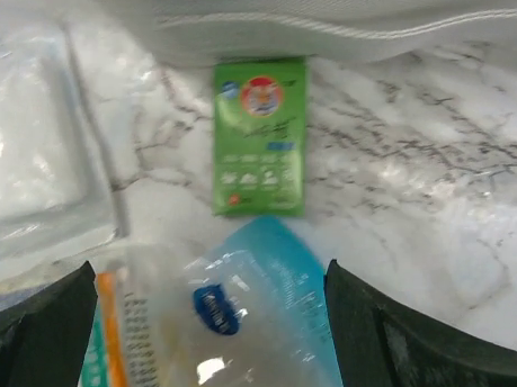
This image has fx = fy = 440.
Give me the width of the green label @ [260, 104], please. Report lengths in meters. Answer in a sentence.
Width-wise, the green label @ [260, 104] comes in at 0.033 meters.
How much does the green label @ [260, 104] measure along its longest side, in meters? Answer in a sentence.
Lengthwise, the green label @ [260, 104] comes in at around 0.056 meters.
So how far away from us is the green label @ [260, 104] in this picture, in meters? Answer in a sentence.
The green label @ [260, 104] has a depth from the camera of 0.164 meters.
